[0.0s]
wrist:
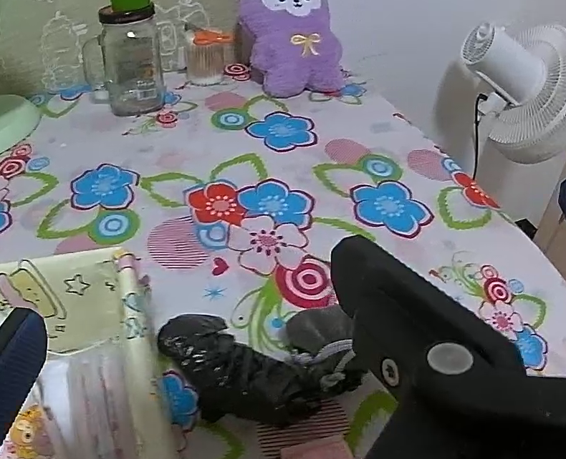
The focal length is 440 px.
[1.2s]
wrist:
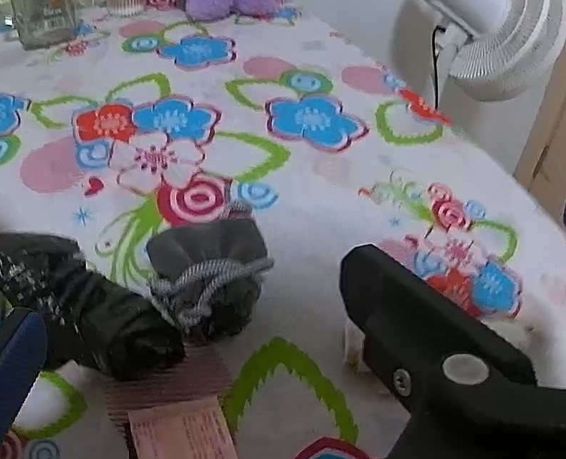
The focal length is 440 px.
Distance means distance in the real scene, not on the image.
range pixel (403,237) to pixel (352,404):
11.2 centimeters
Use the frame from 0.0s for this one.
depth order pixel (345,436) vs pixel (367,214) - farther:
pixel (367,214)
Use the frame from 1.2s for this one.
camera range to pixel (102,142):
30.3 centimeters
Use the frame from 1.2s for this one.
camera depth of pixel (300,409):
18.5 centimeters
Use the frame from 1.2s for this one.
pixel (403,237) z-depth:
26.3 centimeters
